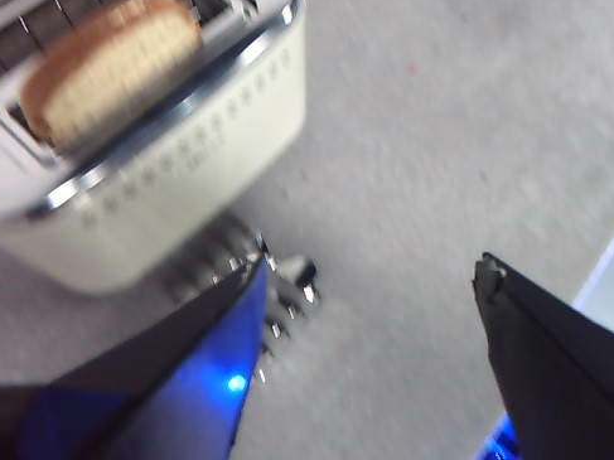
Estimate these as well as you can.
Q1. Is the toaster at <138, 107> sitting left or right of the fingertips?
A) left B) right
A1. A

Q2. how much further does the gripper need to advance to be level with the toaster at <138, 107>
A) 0.206m B) 0.071m C) 0.121m D) 0.350m
A2. A

